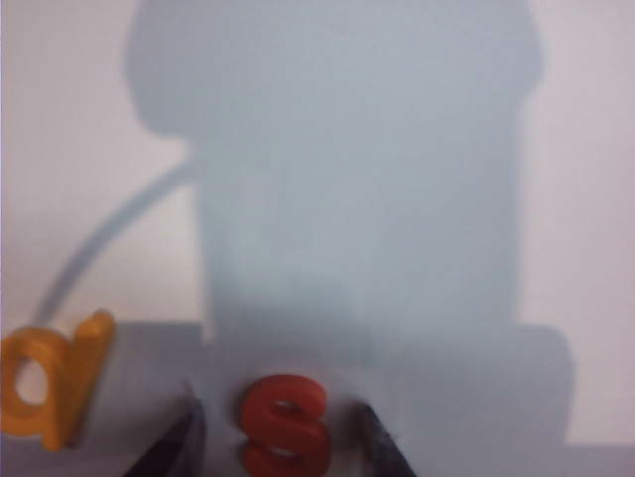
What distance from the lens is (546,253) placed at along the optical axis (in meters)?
0.09

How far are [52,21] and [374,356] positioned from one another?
9.4 centimetres

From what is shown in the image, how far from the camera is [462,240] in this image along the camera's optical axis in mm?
94

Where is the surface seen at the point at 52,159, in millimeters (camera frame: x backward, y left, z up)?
(-93, 55, 16)

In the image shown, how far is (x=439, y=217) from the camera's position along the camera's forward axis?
9.3cm

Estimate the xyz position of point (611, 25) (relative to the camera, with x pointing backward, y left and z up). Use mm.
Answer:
(-86, -55, 41)

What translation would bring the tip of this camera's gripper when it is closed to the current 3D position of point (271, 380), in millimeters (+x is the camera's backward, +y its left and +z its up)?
(-2, 2, 6)

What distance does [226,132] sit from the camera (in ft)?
0.30

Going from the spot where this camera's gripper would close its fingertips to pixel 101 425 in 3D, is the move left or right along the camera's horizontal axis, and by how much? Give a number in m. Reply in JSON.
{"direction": "left", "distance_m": 0.041}

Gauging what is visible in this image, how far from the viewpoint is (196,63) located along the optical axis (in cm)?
8.9

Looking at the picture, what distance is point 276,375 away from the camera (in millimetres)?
100

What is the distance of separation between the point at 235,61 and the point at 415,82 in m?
0.04

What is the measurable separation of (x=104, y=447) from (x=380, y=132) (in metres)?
0.09

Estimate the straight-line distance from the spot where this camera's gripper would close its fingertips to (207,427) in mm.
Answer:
19

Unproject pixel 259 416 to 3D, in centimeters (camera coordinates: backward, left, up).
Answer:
(-9.6, 1.4, -3.8)

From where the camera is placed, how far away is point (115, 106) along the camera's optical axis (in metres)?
0.09

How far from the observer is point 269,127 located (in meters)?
0.09

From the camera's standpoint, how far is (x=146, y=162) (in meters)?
0.09

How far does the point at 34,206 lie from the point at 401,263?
7.7 cm

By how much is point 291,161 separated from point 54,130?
4.8cm
